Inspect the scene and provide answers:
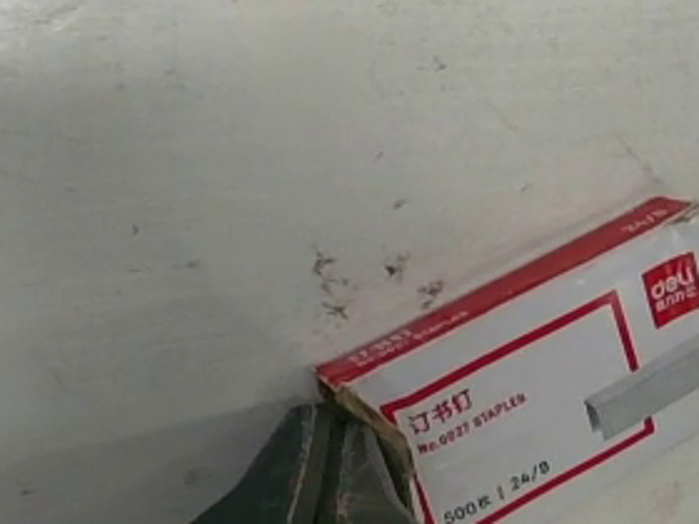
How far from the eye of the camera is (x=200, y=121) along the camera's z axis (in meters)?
0.137

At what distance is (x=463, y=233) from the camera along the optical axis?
0.508ft

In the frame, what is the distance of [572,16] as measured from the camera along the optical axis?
15.6cm

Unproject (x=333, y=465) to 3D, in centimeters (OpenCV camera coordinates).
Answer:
(-0.2, 2.5, 11.7)

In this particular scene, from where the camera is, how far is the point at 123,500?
14.2cm

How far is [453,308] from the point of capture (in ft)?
0.501

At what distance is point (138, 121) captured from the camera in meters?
0.134

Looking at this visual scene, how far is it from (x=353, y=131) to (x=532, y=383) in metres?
0.047

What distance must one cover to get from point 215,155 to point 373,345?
3.8 cm

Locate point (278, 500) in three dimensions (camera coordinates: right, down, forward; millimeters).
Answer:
(-8, 26, 104)

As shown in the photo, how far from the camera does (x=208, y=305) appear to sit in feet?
0.465

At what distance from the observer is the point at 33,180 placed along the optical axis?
130mm

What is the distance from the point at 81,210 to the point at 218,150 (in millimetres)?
20

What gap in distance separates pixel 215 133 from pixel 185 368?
0.034 meters

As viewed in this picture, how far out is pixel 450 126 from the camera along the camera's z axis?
0.496 ft

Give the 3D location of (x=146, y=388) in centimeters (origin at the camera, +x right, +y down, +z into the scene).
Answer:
(-2.9, 1.8, 14.0)

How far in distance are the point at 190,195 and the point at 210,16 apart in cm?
2.4

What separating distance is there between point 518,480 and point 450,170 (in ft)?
0.162
